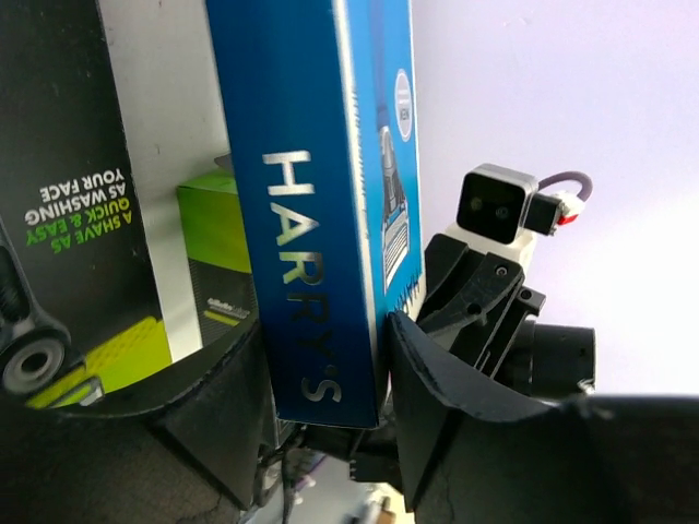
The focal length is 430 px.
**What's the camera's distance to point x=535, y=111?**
Close to 55.5 cm.

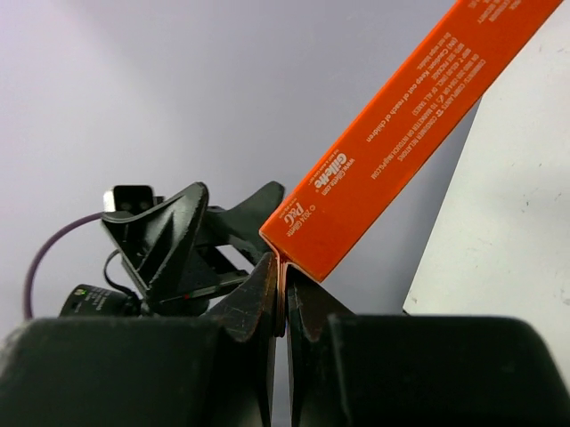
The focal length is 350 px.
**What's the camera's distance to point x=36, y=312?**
Close to 62.4 cm.

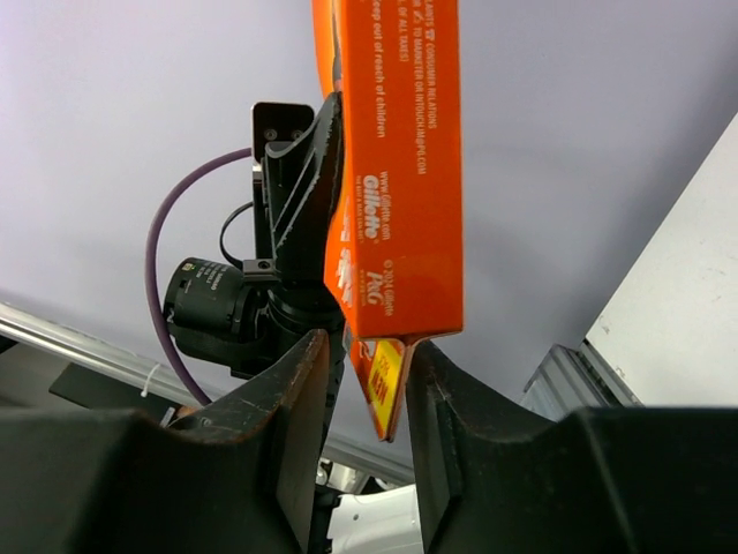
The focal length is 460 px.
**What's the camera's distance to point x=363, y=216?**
Close to 9.1 cm.

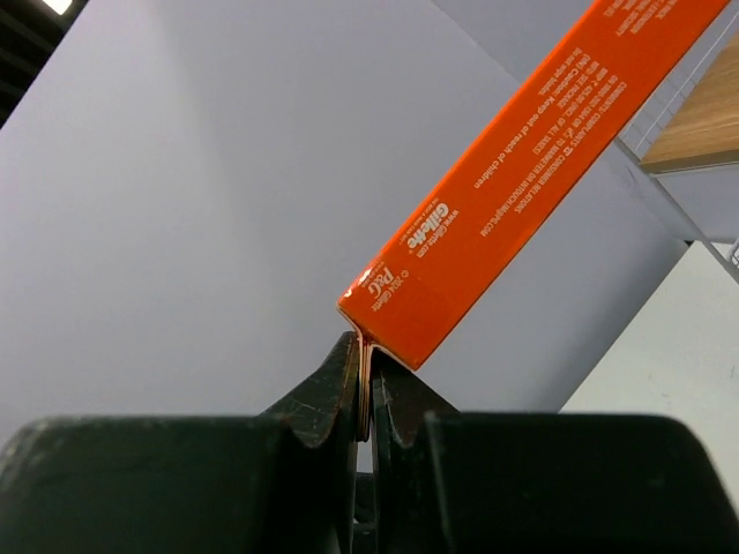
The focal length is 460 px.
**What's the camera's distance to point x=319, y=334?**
Close to 71.9 cm.

